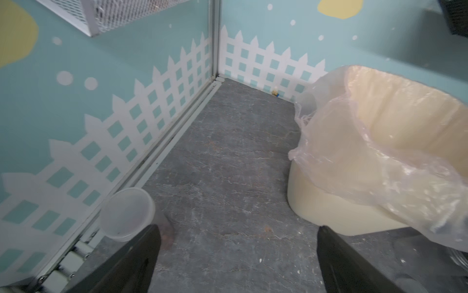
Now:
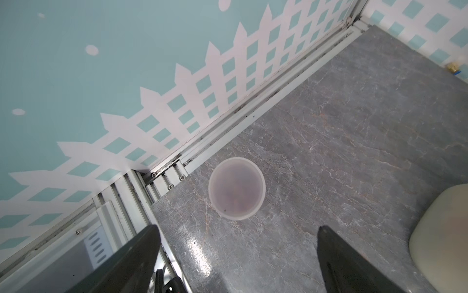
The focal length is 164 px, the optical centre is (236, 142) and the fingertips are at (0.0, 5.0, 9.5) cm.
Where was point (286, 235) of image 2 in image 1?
[210, 247]
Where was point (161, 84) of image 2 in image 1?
[33, 163]
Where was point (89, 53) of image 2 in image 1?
out of view
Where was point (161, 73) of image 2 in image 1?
[30, 153]
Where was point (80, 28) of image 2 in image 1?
out of view
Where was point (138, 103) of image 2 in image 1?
[2, 192]
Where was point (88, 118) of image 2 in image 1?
out of view
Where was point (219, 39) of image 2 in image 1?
[96, 110]
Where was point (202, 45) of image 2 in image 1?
[77, 118]
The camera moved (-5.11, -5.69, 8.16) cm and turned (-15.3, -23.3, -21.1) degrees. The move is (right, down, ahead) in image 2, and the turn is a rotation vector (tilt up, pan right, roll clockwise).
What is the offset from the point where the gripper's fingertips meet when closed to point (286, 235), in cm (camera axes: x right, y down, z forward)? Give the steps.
Match in image 1: (210, 247)
Lens distortion: small
Without the rotation = (210, 247) rotated by (15.3, 23.3, 21.1) degrees = (251, 190)
Shift in y = 190 − 235 = -45 px
Pixels from centre = 190 − 142 = 48 px
Depth = (focal length × move down − pixels from centre × move ahead) ÷ shift = (164 × (-5.69) − 48 × 8.16) ÷ (-45) = (-933.16 − 391.68) ÷ (-45) = -1324.84 ÷ (-45) = 29.4 cm
Right of the camera ≈ 9.0 cm
Down from the camera ≈ 15.8 cm
From the fingertips = (right, down, depth) − fingertips = (9.0, 15.8, 29.4) − (0.0, 5.0, 9.5) = (9.0, 10.8, 19.9) cm
Is that point where the fingertips would close? no
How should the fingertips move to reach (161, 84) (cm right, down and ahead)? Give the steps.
Match in image 1: (33, 163)
Lens distortion: small, but non-square pixels can throw off triangulation
Depth ≈ 24.9 cm
Right of the camera ≈ -11.4 cm
Down from the camera ≈ -8.3 cm
From the fingertips = (right, down, depth) − fingertips = (-11.4, -8.3, 24.9) − (0.0, 5.0, 9.5) = (-11.4, -13.3, 15.4) cm
Is that point where the fingertips would close? no
